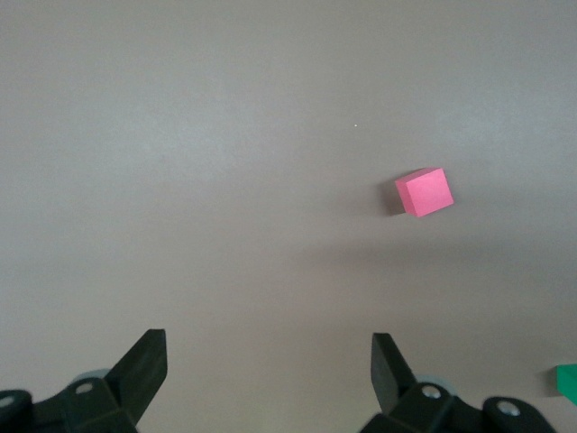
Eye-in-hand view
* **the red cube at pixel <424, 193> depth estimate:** 53.5 cm
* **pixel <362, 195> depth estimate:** 59.7 cm
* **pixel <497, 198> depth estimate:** 59.4 cm
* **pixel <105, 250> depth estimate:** 61.9 cm
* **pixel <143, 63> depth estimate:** 56.9 cm
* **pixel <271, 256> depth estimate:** 61.6 cm
